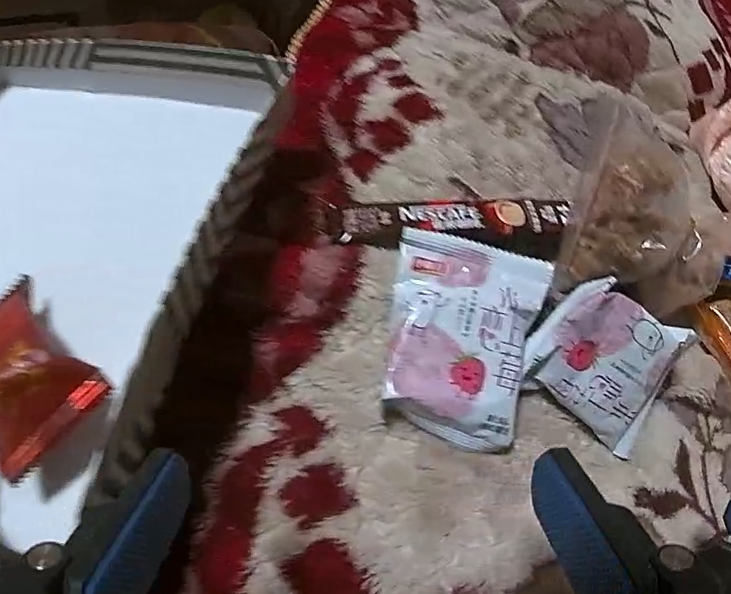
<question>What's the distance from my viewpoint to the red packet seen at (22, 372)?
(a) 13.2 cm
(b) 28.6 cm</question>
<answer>(a) 13.2 cm</answer>
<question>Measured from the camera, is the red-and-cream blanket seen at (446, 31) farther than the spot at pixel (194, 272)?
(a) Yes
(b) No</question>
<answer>(a) Yes</answer>
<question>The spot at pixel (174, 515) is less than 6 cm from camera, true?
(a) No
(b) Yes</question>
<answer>(a) No</answer>
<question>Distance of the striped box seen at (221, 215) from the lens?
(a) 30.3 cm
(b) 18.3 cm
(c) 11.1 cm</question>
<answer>(b) 18.3 cm</answer>
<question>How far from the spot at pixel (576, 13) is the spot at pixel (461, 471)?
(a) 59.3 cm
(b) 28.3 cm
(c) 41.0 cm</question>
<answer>(c) 41.0 cm</answer>
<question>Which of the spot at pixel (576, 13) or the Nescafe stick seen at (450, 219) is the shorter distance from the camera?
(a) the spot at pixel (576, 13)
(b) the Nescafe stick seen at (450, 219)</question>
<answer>(b) the Nescafe stick seen at (450, 219)</answer>
